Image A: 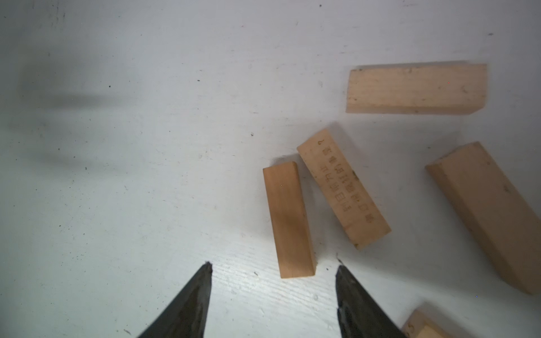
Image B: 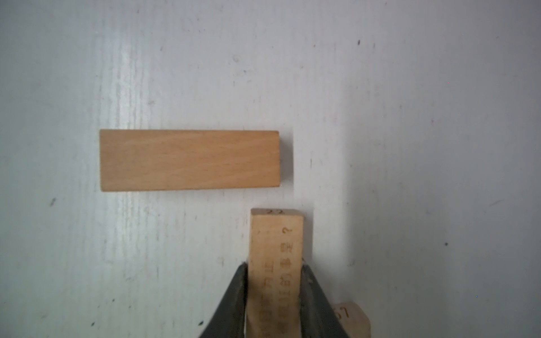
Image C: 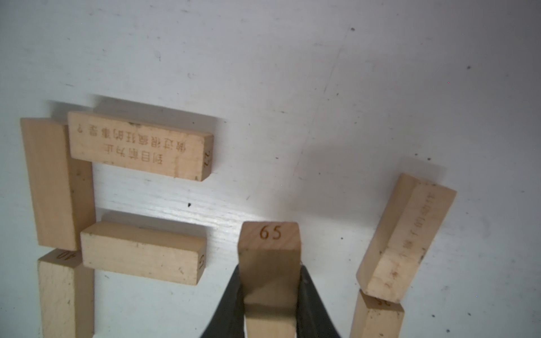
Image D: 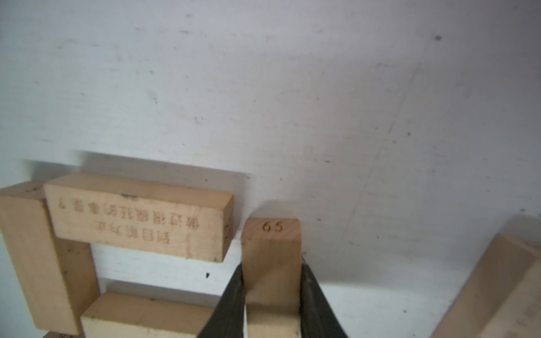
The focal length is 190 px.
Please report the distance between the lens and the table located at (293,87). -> 6.8 cm.
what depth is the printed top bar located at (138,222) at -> 7.4 cm.
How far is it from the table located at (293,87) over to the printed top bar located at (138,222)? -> 7.6 cm.
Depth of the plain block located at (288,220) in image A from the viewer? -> 13.4 cm.
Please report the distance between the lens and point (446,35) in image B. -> 11.6 cm.
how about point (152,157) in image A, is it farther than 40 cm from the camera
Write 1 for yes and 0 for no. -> 0
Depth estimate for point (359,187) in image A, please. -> 12.2 cm.
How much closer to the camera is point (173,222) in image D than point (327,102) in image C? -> 3.4 cm.
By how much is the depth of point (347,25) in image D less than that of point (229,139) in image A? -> 10.4 cm.
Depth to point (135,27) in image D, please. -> 6.6 cm.
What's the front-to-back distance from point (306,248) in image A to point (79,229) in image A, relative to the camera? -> 8.4 cm.
